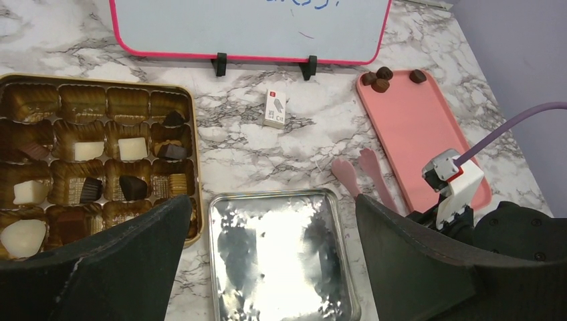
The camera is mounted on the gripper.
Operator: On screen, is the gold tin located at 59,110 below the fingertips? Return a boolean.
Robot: False.
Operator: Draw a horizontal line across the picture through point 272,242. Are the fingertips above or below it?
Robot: The fingertips appear above point 272,242 in the picture.
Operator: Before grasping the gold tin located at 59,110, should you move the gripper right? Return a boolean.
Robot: false
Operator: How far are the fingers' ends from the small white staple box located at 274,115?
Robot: 29.0 cm away.
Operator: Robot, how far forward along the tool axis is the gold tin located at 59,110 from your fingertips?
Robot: Something like 15.1 cm.
